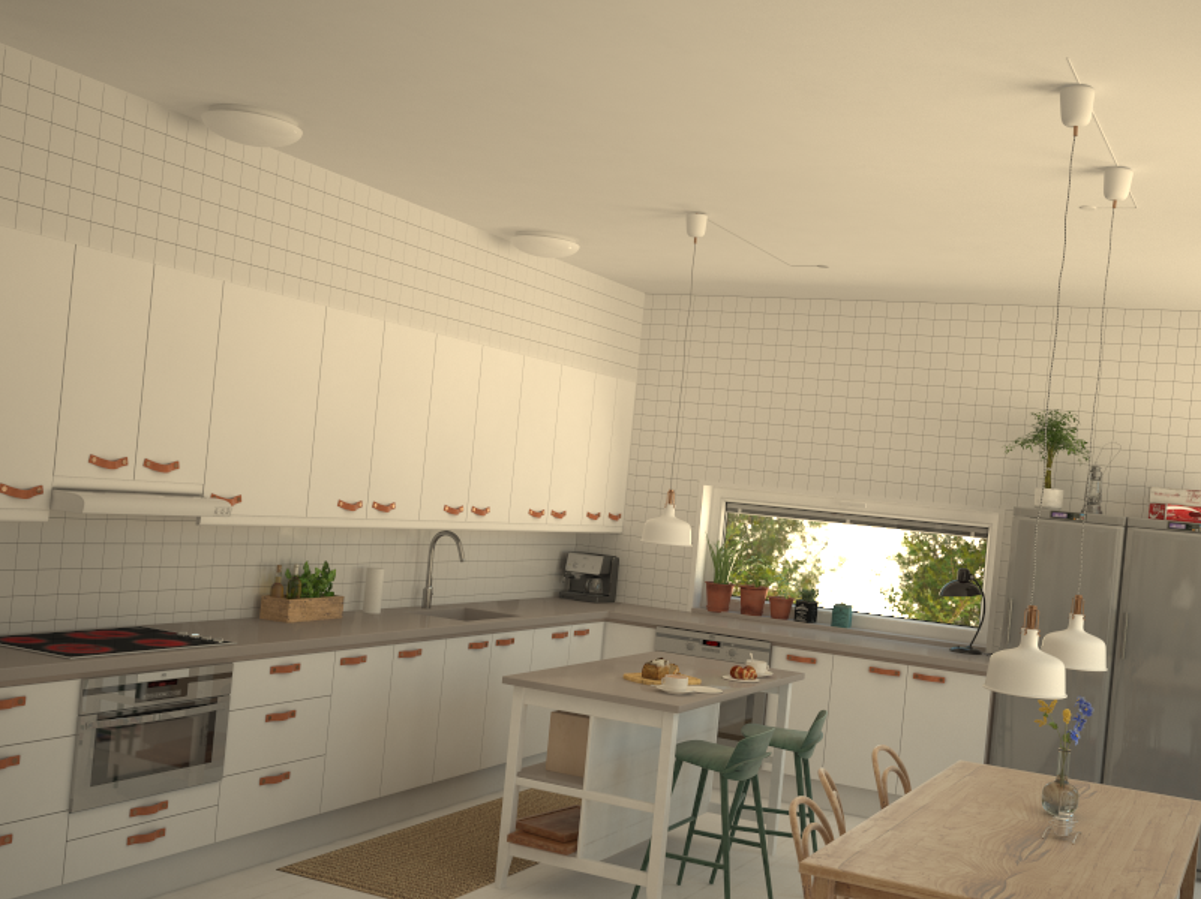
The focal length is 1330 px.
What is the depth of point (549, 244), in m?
6.724
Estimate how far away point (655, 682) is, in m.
5.652
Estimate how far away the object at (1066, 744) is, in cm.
429.0
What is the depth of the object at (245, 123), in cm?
487.3
